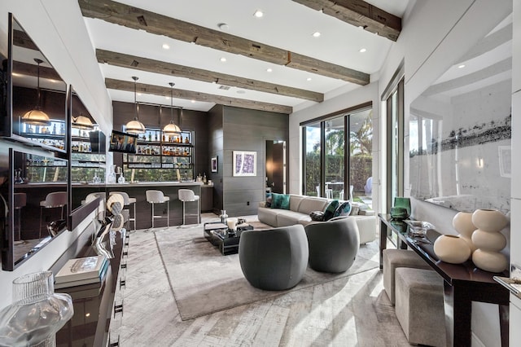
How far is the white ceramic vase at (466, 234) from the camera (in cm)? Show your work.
Edge pixels: (459, 211), (471, 255)
Actual size ≈ 30.1 cm
Apparent size = √((471 − 459)² + (255 − 211)²) = 46 px
Focal length ≈ 240 px
Distance = focal length × actual size / apparent size = 240 × 30.1 / 46 = 157.0 cm
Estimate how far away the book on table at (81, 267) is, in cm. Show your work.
Edge pixels: (56, 274), (103, 266)
Actual size ≈ 28.8 cm
Apparent size = √((103 − 56)² + (274 − 266)²) = 48 px
Distance = focal length × actual size / apparent size = 240 × 28.8 / 48 = 144.0 cm
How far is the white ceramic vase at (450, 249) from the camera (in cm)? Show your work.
Edge pixels: (433, 249), (471, 249)
Actual size ≈ 23.8 cm
Apparent size = 471 − 433 = 38 px
Distance = focal length × actual size / apparent size = 240 × 23.8 / 38 = 150.3 cm
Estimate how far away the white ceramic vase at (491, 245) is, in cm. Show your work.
Edge pixels: (489, 209), (488, 271)
Actual size ≈ 36.1 cm
Apparent size = √((489 − 488)² + (271 − 209)²) = 62 px
Distance = focal length × actual size / apparent size = 240 × 36.1 / 62 = 139.7 cm
